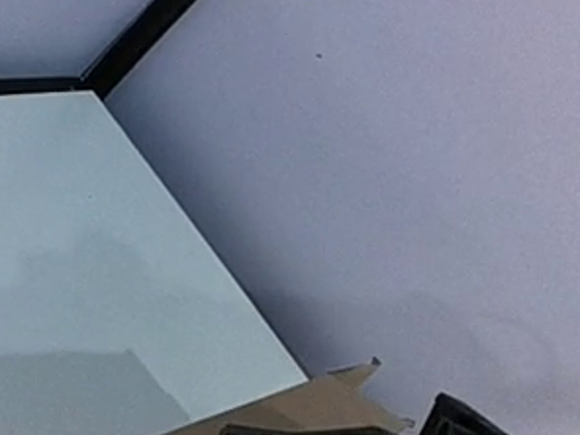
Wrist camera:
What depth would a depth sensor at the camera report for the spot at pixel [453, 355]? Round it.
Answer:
76 cm
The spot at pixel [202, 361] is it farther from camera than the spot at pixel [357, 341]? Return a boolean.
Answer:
false
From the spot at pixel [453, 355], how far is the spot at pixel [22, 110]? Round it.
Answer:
55 cm
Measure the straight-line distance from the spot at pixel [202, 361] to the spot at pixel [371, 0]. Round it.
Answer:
43 cm
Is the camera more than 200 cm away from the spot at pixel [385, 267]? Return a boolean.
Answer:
false
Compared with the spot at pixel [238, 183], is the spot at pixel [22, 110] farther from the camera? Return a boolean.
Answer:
false
